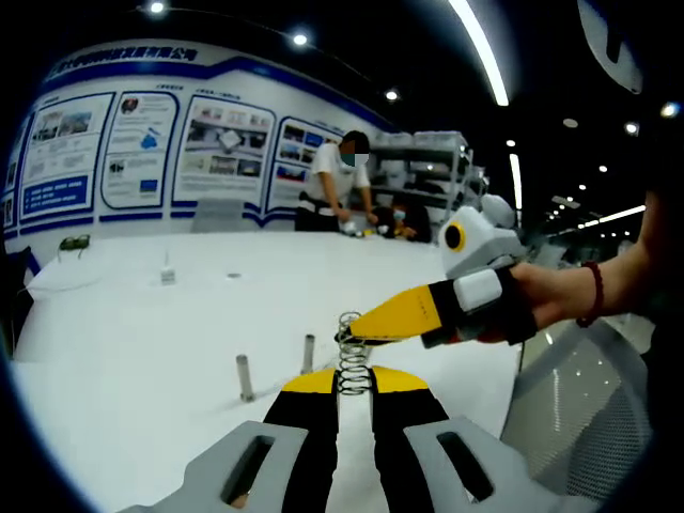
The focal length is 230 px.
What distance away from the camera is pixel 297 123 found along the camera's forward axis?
2.186 metres

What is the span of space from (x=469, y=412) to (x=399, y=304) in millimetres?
217

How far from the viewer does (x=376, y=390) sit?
0.265ft

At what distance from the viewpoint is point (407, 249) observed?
134.5 centimetres

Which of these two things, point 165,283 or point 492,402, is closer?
point 492,402

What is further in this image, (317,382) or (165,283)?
(165,283)

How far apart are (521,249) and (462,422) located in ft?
0.580

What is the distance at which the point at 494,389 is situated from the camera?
0.239 meters

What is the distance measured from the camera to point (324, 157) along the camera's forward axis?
1.580m

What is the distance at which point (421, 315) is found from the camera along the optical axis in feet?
0.388

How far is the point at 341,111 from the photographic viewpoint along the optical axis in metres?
2.527

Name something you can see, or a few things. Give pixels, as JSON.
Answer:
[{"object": "small coiled wire spring", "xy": [353, 341]}]

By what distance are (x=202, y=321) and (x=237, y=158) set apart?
2097 mm

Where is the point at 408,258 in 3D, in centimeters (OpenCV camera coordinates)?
(30.2, -2.0, 109.0)

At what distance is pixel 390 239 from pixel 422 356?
1417 mm

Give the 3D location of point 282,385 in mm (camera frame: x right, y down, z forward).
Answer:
(-75, 143, 227)

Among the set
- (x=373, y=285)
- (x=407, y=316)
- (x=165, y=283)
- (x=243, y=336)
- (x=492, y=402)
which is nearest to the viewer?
(x=407, y=316)

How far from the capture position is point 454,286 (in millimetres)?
126
